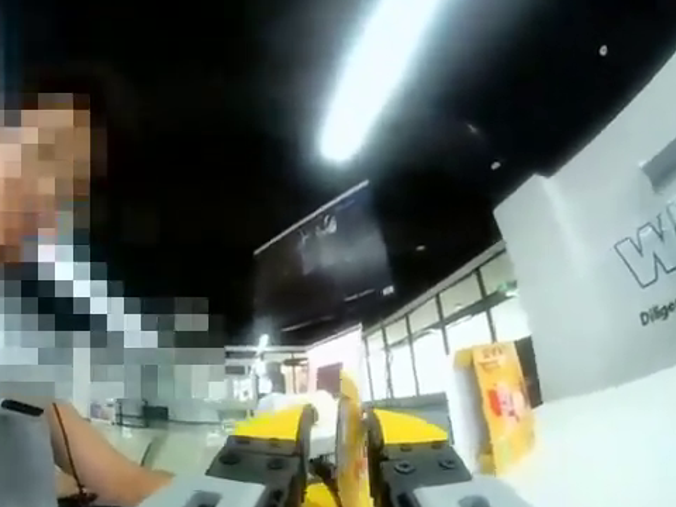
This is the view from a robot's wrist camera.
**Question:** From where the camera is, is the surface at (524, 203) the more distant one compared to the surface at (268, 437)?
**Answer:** Yes.

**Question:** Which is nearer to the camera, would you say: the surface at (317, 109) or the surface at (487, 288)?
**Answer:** The surface at (317, 109).

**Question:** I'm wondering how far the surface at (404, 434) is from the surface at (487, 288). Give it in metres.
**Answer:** 3.87 metres.

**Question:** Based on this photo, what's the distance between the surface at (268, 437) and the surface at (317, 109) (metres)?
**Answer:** 2.13 metres.

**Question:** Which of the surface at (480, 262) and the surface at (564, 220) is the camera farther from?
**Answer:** The surface at (480, 262).

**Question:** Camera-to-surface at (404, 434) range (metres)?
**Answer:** 0.09 metres.

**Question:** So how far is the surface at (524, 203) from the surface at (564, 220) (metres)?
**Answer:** 0.47 metres.

